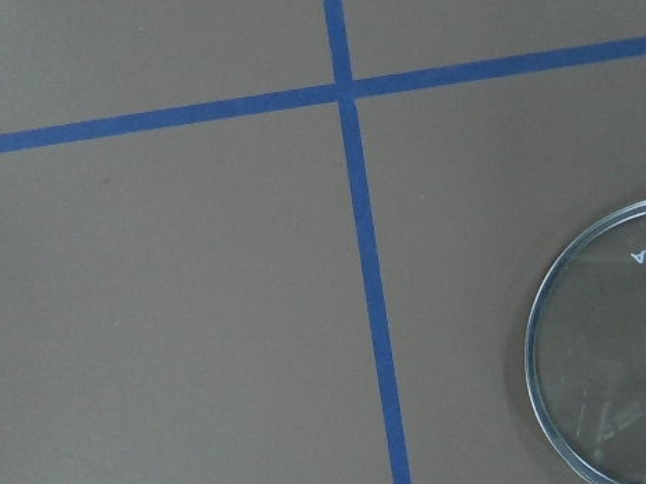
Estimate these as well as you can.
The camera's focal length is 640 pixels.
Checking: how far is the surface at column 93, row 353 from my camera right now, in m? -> 0.359m
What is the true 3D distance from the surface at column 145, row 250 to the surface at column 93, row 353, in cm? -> 6.6cm
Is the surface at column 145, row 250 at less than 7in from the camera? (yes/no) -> no
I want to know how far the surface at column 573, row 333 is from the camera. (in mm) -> 355mm
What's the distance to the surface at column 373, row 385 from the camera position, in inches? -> 14.1in
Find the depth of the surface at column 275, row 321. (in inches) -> 14.1in
